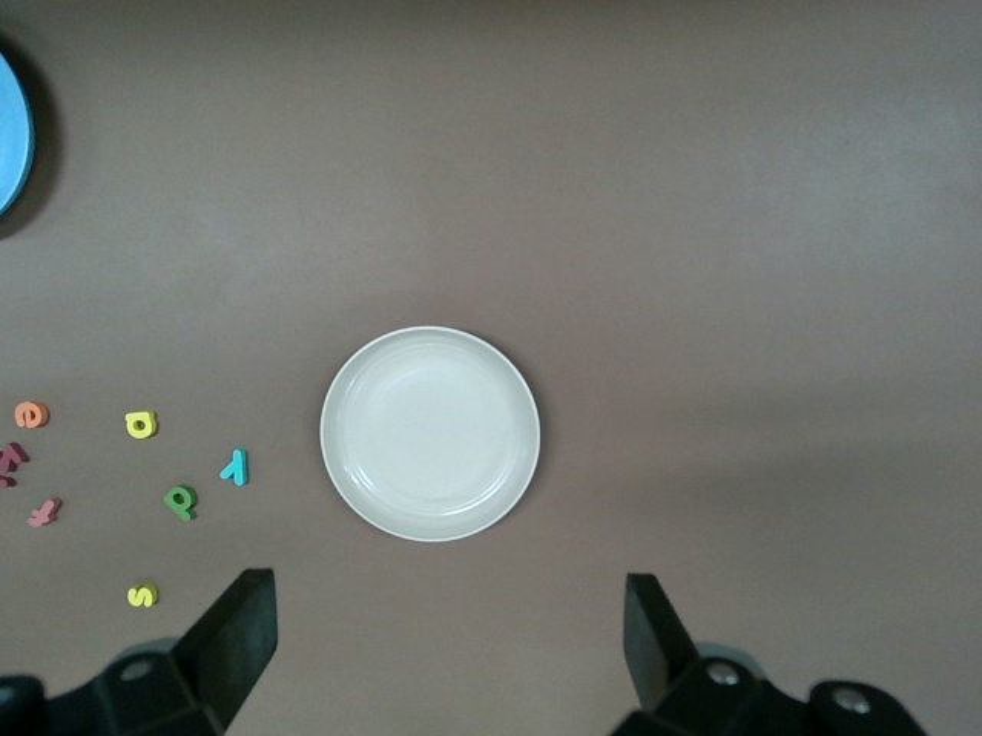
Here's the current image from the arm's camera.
Q: Robot self-check: advance 20 in in gripper direction; still short of the beige plate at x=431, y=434? Format: JSON
A: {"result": false}
